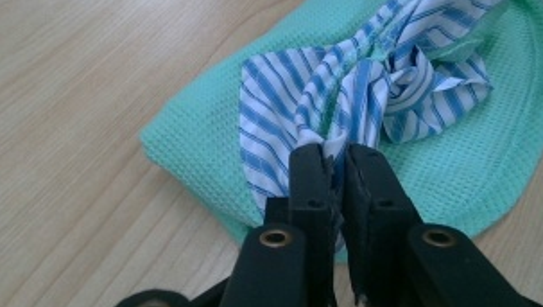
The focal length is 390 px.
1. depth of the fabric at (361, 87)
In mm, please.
136
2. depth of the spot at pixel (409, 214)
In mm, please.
72
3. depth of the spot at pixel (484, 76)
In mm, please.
163
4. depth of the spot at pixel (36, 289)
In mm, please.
157
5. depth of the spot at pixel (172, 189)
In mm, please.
169
